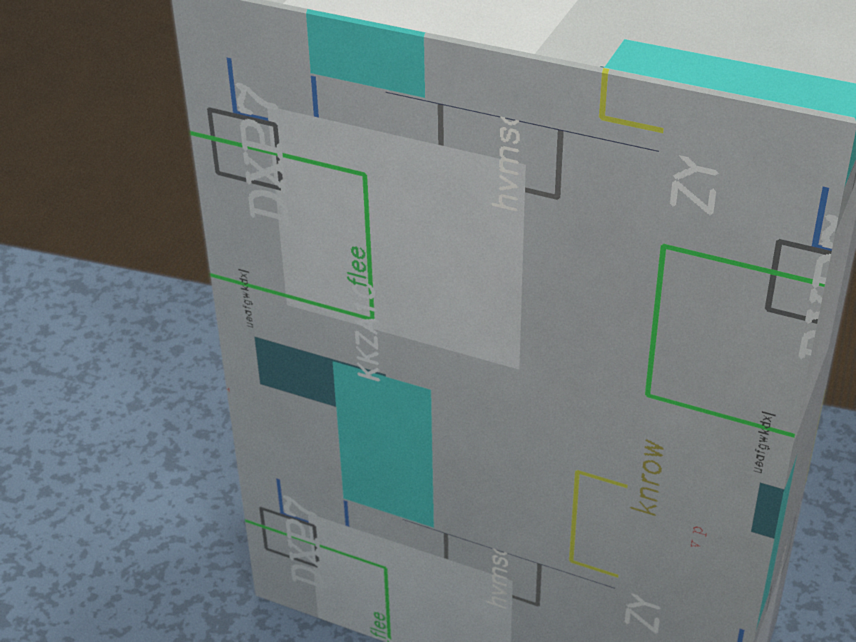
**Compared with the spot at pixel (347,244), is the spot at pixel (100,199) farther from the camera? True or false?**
True

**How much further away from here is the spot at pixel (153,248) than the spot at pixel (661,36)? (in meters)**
About 1.604m

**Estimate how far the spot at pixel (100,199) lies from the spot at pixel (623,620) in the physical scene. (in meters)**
About 1.705m

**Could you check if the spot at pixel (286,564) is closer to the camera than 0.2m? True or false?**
False

